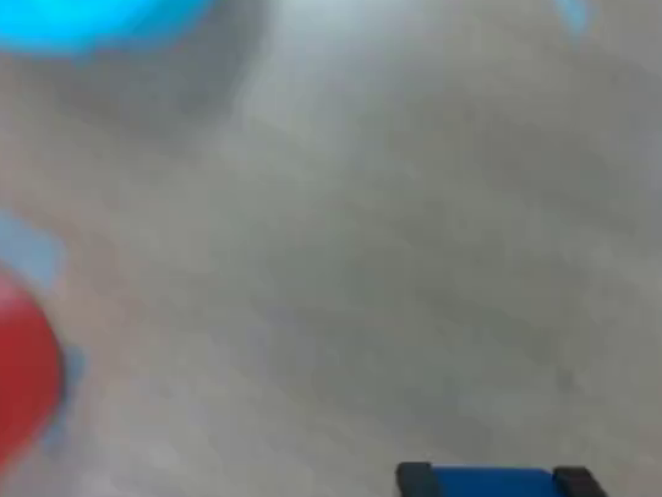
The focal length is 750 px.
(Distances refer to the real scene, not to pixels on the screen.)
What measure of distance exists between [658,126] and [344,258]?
0.418 feet

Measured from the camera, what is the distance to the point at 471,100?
28.1 centimetres

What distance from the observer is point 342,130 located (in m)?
0.286

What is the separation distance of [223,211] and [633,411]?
18.1 cm

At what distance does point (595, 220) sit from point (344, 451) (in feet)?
0.448

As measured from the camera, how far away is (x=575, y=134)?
0.919 ft

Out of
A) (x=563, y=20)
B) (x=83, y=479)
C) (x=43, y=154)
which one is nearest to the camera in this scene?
(x=563, y=20)

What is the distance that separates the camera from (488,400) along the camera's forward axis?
0.302m

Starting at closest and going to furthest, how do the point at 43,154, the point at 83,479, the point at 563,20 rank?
the point at 563,20 < the point at 43,154 < the point at 83,479

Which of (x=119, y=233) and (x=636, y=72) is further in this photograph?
(x=119, y=233)

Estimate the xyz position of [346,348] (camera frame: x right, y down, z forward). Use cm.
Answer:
(0.6, 4.0, 30.2)

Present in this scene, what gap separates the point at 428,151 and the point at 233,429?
0.457 ft

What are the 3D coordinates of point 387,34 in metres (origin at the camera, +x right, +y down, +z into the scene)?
(0.021, -0.079, 0.278)

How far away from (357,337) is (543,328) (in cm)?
7.4

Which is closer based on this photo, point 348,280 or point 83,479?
point 348,280

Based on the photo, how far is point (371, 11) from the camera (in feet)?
0.910

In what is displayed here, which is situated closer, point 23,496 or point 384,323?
point 384,323

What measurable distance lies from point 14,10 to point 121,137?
0.058m

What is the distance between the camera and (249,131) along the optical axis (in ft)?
0.949

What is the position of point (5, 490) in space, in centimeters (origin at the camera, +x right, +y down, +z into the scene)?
(-13.9, 10.3, 32.5)

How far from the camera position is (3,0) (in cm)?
25.5

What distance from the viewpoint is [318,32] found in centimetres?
28.0

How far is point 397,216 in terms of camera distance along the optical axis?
0.954ft
